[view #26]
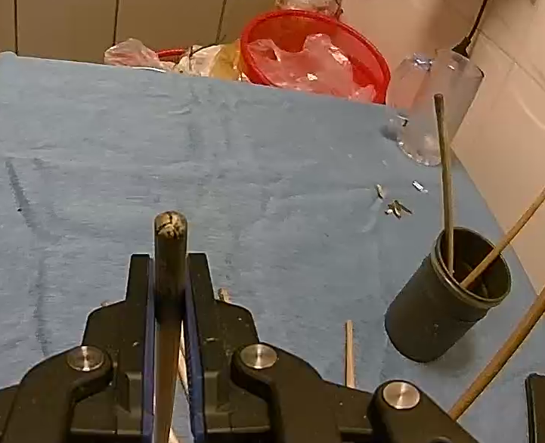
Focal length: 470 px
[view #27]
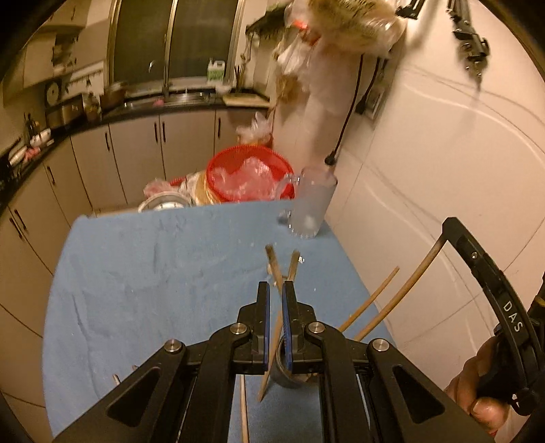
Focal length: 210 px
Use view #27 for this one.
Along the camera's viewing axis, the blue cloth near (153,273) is 35.5 centimetres out.
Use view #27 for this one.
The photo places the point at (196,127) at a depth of 115.9 centimetres.
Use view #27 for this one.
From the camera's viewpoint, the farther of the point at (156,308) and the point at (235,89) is the point at (235,89).
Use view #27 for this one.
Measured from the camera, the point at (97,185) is 116.0 centimetres away.
